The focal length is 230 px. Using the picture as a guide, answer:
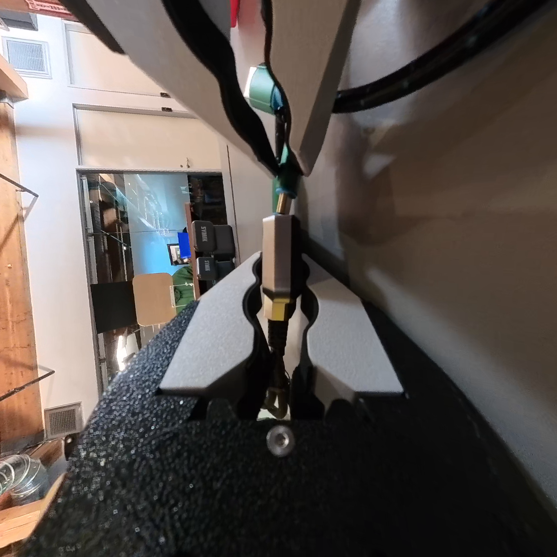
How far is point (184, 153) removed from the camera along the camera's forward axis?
12.655ft

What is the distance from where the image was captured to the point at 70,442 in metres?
3.050

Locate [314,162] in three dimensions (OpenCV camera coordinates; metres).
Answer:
(0.015, -0.050, 0.100)

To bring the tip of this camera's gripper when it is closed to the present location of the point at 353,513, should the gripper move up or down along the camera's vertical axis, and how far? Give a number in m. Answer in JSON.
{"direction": "down", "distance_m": 0.056}

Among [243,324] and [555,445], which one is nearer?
[555,445]

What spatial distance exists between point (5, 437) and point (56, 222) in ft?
9.178

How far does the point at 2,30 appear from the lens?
3195mm

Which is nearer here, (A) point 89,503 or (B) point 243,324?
(A) point 89,503

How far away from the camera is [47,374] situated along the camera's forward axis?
2.966 metres

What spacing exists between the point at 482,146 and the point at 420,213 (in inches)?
0.84

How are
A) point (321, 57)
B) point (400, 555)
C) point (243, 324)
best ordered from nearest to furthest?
point (400, 555) → point (321, 57) → point (243, 324)

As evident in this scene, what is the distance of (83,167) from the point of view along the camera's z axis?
3346 mm

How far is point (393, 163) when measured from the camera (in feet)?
0.268

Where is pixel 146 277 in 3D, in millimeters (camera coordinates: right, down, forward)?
(-870, -9, 1545)

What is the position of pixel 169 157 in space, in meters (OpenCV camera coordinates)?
(-1.771, -1.954, 3.788)

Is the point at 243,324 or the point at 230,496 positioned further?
the point at 243,324

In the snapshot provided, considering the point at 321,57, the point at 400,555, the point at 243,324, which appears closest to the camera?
the point at 400,555

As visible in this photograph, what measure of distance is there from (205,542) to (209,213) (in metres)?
4.242

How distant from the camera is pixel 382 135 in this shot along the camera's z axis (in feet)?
0.279

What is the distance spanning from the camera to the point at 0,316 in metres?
2.950

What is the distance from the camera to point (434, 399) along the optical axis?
2.41 inches

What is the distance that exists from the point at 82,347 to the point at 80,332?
211 mm

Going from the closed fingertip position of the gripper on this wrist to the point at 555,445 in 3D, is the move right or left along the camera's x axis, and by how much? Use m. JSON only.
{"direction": "right", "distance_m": 0.057}

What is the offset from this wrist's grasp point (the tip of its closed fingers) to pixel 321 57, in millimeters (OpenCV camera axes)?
(11, -42, -92)

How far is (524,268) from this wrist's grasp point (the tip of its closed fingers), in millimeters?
115

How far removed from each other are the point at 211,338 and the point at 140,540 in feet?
0.150

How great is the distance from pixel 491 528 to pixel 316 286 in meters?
0.077
